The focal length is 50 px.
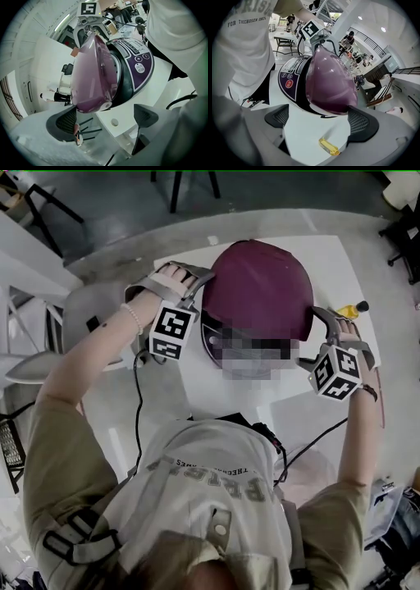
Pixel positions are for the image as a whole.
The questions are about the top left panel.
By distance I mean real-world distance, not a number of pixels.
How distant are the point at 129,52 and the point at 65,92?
299.4 centimetres

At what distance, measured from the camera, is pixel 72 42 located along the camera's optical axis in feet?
10.538

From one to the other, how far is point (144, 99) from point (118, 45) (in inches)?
10.99

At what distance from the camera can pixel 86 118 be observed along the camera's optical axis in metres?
1.144

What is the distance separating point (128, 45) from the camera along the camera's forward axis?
108mm

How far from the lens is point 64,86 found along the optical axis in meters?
2.203

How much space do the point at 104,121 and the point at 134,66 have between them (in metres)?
0.422

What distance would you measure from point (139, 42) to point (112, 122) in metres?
0.446

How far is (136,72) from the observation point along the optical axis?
0.083 meters

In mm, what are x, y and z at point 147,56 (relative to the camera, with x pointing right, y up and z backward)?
(93, 55, -80)

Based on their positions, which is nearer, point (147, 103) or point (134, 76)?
point (134, 76)

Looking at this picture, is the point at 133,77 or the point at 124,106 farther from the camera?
the point at 124,106

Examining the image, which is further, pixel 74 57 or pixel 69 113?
pixel 74 57

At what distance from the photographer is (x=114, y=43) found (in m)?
0.137

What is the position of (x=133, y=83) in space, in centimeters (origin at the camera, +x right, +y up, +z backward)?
(5.3, -0.4, -8.2)

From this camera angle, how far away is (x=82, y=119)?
1269 millimetres

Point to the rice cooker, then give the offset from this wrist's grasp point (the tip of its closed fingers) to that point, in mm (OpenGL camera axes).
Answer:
(136, 65), offset (55, 86, 25)

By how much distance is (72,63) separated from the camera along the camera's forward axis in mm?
2118
